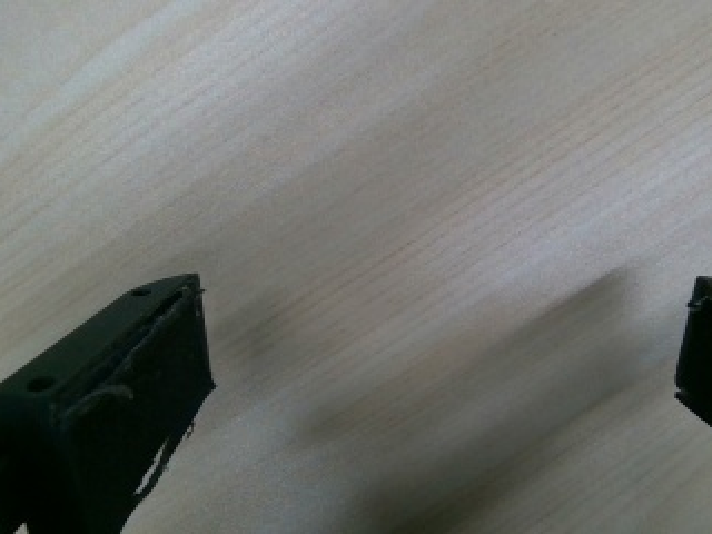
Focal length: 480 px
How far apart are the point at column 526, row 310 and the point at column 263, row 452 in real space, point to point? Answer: 68 millimetres
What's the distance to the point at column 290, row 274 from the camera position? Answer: 109 millimetres
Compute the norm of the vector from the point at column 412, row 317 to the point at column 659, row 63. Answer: 78 millimetres
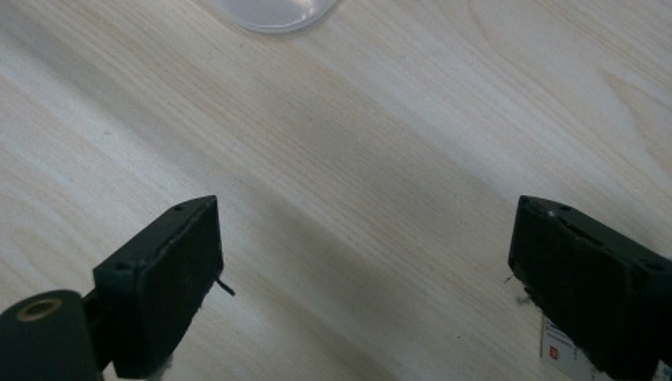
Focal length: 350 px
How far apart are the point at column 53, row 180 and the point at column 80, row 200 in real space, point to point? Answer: 13 millimetres
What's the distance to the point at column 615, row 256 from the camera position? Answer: 63 millimetres
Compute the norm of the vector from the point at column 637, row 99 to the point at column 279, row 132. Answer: 150 millimetres
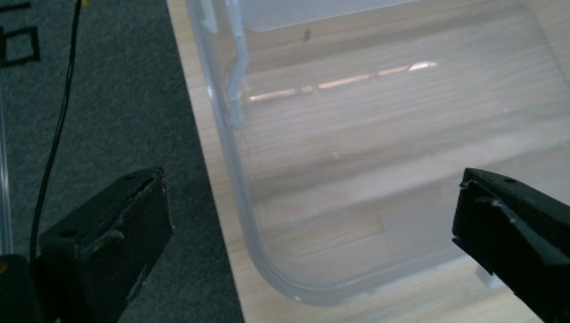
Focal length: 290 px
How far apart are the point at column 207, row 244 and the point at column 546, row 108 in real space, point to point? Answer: 759 millimetres
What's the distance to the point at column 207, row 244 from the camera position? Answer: 807 millimetres
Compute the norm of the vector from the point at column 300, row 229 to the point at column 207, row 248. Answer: 649 millimetres
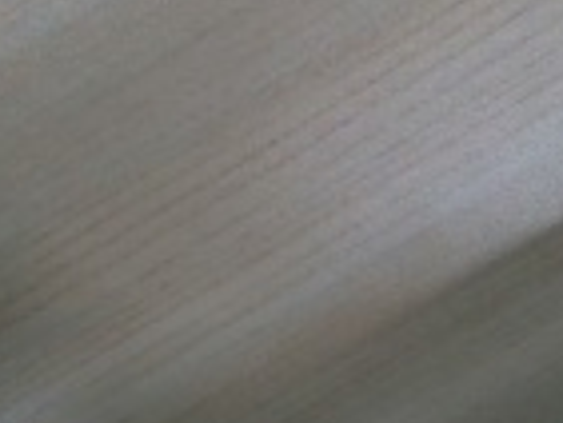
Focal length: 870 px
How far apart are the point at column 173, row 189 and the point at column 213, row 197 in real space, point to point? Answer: 5 millimetres
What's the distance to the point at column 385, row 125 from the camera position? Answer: 110 millimetres
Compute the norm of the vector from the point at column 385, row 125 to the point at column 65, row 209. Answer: 42 millimetres
